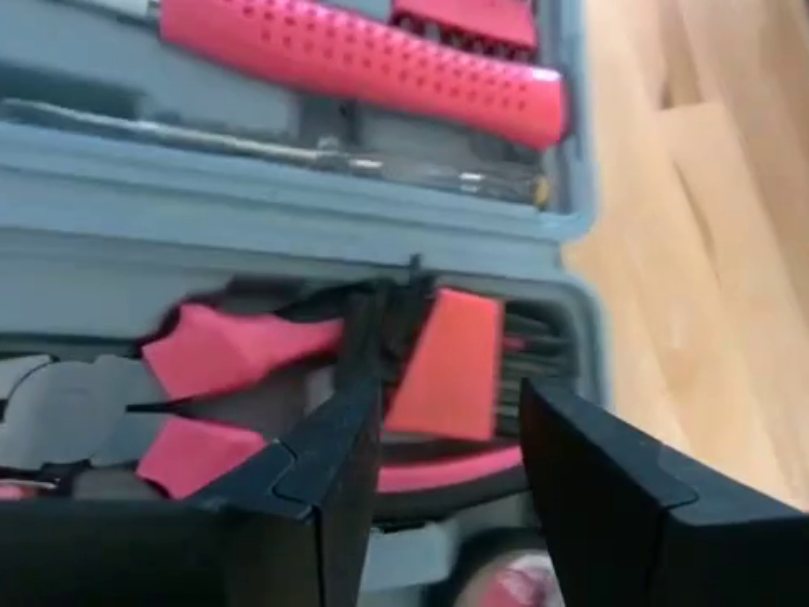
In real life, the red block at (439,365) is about 38 millimeters long.
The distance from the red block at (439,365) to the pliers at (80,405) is 83 millimeters.
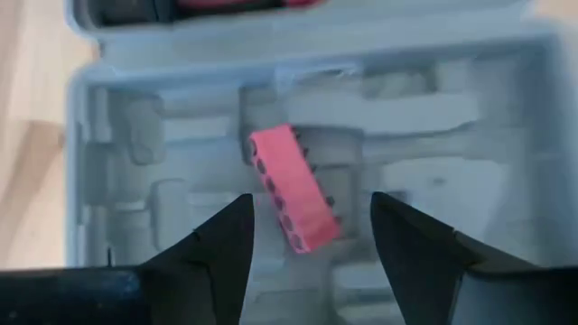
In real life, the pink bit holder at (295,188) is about 48 millimeters long.
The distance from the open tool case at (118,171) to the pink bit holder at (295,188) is 78 millimeters.
